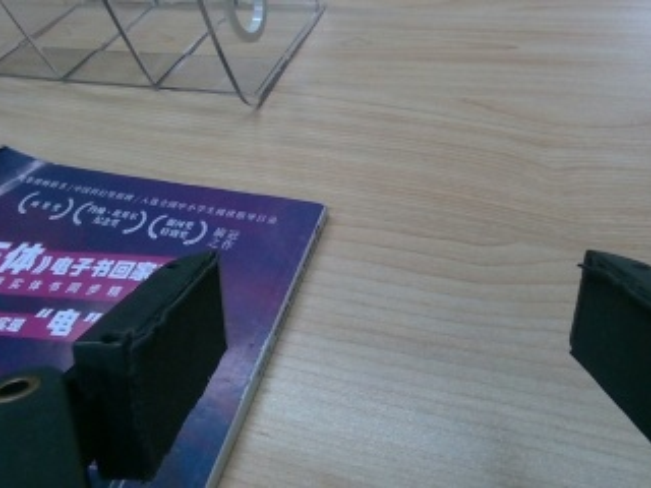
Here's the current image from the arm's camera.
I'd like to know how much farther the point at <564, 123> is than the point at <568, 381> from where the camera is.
7.4cm

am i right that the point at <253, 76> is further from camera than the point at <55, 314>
Yes

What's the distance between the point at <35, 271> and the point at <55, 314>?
3.0cm

